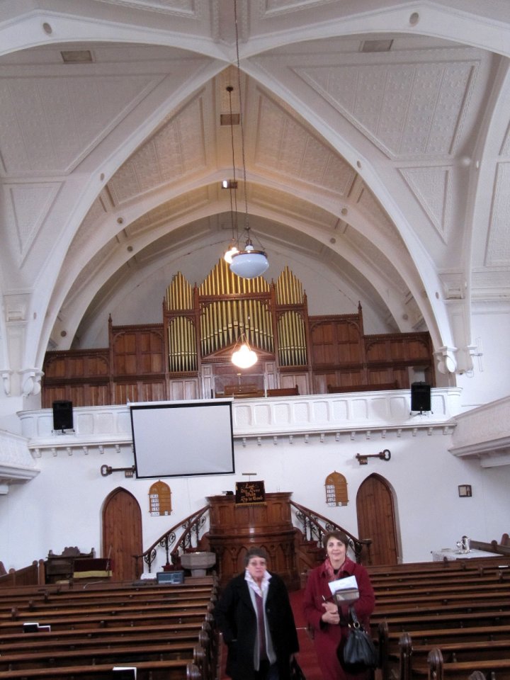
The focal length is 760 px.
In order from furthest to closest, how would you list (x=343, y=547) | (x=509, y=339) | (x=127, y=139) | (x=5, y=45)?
(x=509, y=339) > (x=127, y=139) > (x=5, y=45) > (x=343, y=547)

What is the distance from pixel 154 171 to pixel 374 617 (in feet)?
48.2

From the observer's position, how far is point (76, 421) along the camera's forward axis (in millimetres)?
17656

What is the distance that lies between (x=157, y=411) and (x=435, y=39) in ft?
31.5

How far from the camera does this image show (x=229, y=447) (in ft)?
56.7

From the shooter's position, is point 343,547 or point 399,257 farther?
point 399,257

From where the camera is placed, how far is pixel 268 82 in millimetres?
15500

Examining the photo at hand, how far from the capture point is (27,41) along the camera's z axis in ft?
40.9

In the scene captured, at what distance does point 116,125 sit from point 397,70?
586 cm

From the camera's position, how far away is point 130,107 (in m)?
15.7

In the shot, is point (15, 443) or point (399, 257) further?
point (399, 257)

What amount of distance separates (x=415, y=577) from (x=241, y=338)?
11.2m

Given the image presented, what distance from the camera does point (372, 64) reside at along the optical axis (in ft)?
48.6

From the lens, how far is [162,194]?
66.3 ft

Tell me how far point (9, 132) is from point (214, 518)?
887 centimetres

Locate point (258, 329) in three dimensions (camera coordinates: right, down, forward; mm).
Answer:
(105, -296, 20359)

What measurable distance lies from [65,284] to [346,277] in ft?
29.0

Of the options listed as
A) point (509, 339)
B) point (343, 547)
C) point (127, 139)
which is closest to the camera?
point (343, 547)

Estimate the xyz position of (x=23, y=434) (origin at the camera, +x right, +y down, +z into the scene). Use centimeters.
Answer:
(-539, 220, 1756)

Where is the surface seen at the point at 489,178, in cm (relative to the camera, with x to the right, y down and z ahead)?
(514, -353, 1653)

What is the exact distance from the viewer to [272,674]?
538 centimetres

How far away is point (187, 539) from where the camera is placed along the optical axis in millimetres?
16547

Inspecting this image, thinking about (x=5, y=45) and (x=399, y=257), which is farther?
(x=399, y=257)
